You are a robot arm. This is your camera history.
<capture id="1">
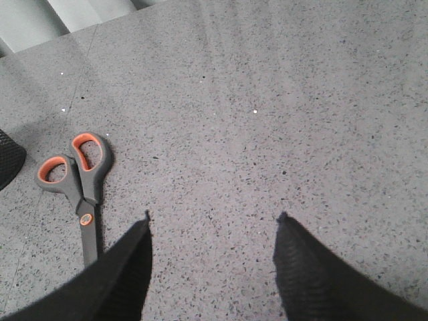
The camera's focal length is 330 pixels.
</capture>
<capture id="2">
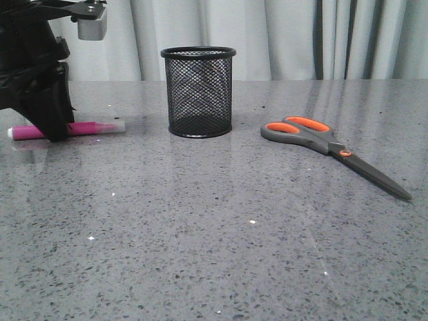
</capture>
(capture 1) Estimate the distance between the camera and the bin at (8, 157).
Approximately 0.367m.
